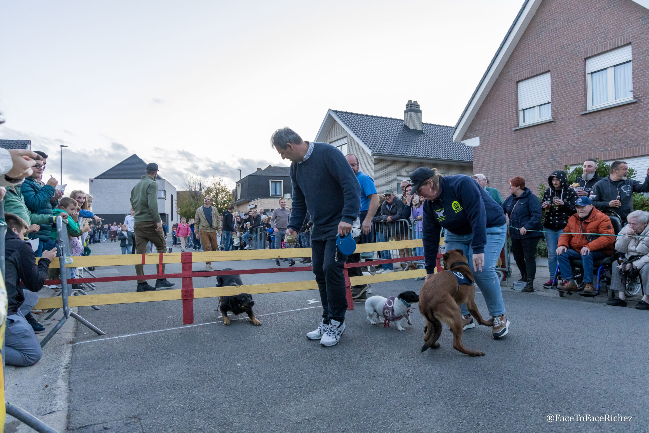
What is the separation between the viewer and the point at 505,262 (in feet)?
25.4

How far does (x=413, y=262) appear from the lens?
8.82m

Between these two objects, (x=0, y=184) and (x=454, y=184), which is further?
(x=454, y=184)

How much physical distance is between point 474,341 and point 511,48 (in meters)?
14.5

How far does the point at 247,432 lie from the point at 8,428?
4.63 feet

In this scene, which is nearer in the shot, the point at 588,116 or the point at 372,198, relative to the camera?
the point at 372,198

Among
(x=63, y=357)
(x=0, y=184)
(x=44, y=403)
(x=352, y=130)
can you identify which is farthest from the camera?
(x=352, y=130)

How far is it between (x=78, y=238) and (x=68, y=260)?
15.1ft

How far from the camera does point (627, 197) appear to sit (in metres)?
6.93

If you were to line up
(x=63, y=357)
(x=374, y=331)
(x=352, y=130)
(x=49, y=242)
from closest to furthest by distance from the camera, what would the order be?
1. (x=63, y=357)
2. (x=374, y=331)
3. (x=49, y=242)
4. (x=352, y=130)

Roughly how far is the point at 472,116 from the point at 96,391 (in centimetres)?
1657

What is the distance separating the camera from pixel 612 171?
7.07m

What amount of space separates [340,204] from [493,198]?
4.88m

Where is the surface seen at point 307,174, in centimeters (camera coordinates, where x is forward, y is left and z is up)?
(403, 16, 40)

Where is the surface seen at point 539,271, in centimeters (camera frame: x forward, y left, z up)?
(938, -477, -122)

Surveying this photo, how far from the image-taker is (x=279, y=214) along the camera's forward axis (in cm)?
1379

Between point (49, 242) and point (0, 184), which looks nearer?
point (0, 184)

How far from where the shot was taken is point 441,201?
396 centimetres

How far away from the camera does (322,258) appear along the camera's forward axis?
413 centimetres

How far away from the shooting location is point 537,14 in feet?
48.5

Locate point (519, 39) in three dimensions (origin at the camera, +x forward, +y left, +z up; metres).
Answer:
(15.20, -6.98, 6.34)

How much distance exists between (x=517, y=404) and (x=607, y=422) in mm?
461

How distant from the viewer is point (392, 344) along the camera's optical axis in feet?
13.1
